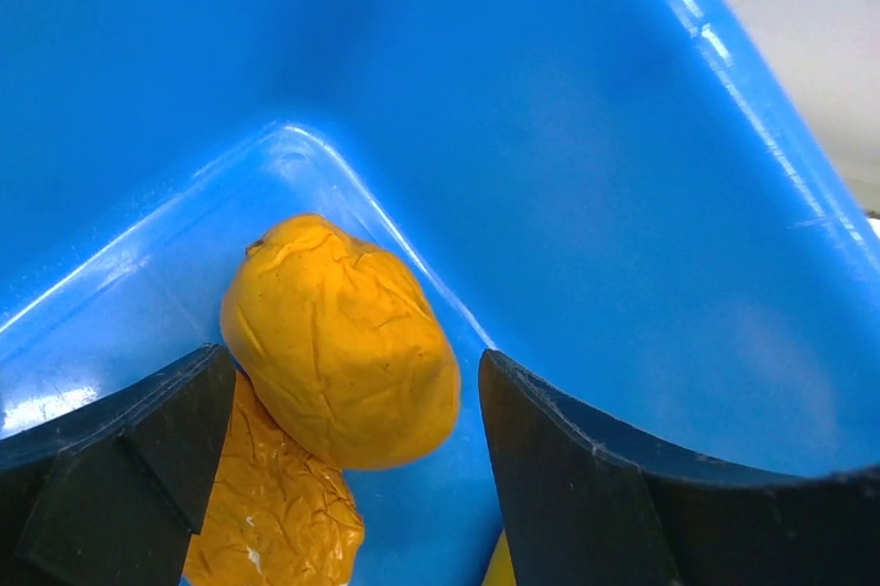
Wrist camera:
<question>Tell the distance of the fingers tips to the blue tub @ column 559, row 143. Give it in cm. Roughly is fine.</question>
<answer>8</answer>
